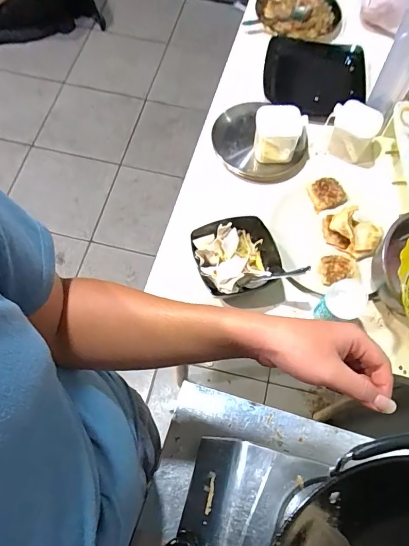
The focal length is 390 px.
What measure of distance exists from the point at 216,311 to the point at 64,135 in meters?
1.834

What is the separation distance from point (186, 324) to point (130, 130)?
180.0 centimetres

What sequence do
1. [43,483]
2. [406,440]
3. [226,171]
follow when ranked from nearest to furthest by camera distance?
[43,483], [406,440], [226,171]

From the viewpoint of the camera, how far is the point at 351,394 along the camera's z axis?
313mm

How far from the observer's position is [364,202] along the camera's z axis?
82.6 centimetres

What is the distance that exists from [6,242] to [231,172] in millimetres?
610

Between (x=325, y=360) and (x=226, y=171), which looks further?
(x=226, y=171)

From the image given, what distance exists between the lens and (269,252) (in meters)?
0.730

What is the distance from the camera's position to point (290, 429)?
0.552 meters

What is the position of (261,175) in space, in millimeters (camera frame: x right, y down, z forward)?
(117, -181, 842)

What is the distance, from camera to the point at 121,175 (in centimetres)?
179.4

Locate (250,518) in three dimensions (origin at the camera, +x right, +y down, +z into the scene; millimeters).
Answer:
(52, 281, 388)

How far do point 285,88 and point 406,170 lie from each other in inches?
12.97

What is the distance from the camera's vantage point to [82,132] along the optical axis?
196.2 cm

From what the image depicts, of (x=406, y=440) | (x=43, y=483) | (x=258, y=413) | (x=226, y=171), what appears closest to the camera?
(x=43, y=483)

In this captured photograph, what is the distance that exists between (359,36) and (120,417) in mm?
1125

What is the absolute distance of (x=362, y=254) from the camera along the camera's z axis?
73.2 cm

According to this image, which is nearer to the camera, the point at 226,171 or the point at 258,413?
the point at 258,413

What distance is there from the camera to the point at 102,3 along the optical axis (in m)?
2.278

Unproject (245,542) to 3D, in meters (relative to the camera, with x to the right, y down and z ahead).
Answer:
(0.047, 0.302, 0.376)

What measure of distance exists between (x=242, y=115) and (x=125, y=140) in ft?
3.920

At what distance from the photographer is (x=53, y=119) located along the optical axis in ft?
6.429
